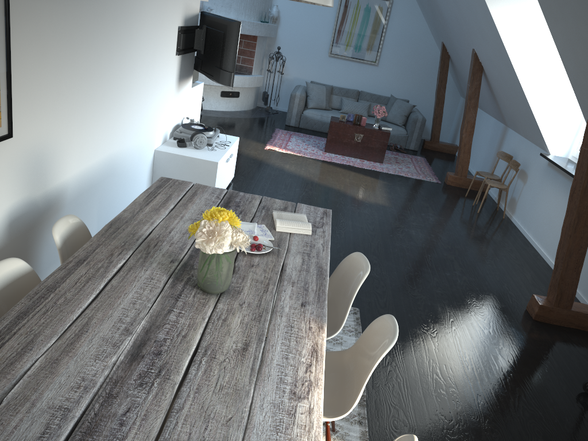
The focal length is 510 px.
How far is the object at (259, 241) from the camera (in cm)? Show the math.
Opposite edges: (242, 248), (272, 248)
Physical span: about 15.5 cm
Span in pixels = 272 - 242 = 30 px
Depth = focal length * physical span / span in pixels = 510 * 15.5 / 30 = 263.5 cm
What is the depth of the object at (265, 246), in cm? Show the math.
Opposite edges: (250, 247), (279, 248)
Physical span: about 14.7 cm
Span in pixels = sqrt((279 - 250)^2 + (248 - 247)^2) = 29 px
Depth = focal length * physical span / span in pixels = 510 * 14.7 / 29 = 258.5 cm
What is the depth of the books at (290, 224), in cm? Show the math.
Opposite edges: (274, 220), (311, 224)
Physical span: about 21.8 cm
Span in pixels = sqrt((311 - 274)^2 + (224 - 220)^2) = 37 px
Depth = focal length * physical span / span in pixels = 510 * 21.8 / 37 = 300.5 cm
